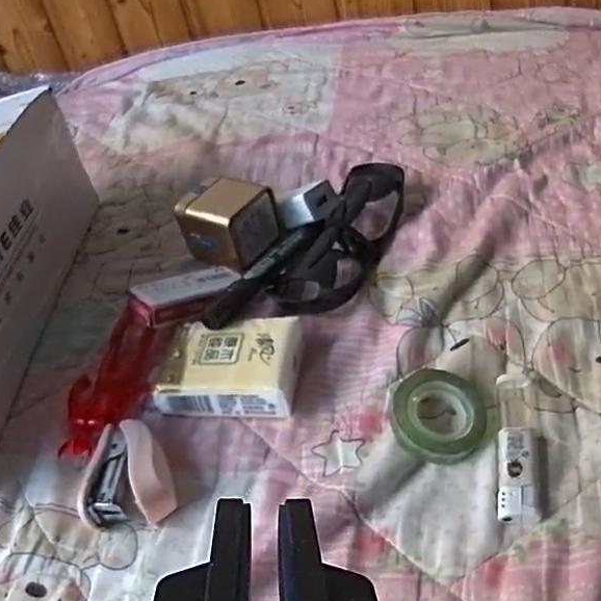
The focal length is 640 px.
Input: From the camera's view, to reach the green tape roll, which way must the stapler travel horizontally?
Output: Right
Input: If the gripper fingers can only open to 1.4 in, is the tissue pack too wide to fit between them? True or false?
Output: True
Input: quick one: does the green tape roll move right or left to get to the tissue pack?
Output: Left
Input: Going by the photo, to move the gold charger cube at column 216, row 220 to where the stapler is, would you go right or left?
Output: Left
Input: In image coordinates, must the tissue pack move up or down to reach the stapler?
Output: Down
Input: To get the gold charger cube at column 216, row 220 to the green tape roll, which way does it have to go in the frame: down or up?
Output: Down
